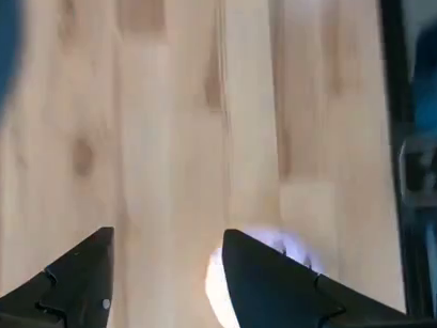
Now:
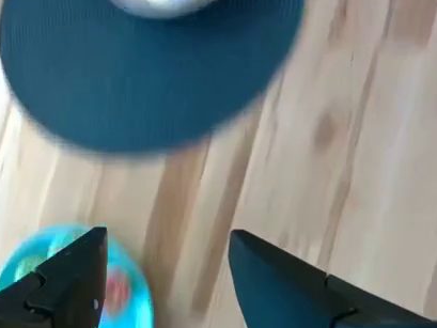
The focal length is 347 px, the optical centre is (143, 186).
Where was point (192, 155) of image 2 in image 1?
out of view
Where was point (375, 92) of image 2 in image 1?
[126, 95]
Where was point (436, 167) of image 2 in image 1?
[208, 167]
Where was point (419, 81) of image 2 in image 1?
[167, 75]
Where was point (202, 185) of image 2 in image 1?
out of view
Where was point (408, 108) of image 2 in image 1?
[165, 107]
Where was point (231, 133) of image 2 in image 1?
out of view
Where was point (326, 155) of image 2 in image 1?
[92, 183]
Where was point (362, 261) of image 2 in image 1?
[164, 300]
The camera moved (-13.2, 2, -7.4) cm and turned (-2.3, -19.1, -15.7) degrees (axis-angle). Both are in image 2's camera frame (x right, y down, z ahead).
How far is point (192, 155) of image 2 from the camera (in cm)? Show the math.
In image 1: out of view, so can't triangulate
Depth ≈ 38.8 cm
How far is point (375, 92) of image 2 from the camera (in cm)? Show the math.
In image 1: (126, 95)
Lens distortion: small
Corrected for the turn = (126, 95) rotated by (2.3, 19.1, 15.7) degrees = (273, 90)
Disparity in x = 273 - 375 = -102 px
Pixels from centre = 273 - 143 = 130 px
Depth = (focal length * move right - pixels from centre * move ahead) / disparity = (347 * (-13.2) - 130 * (-7.4)) / (-102) = (-4580.4 - (-962)) / (-102) = -3618.4 / (-102) = 35.5 cm
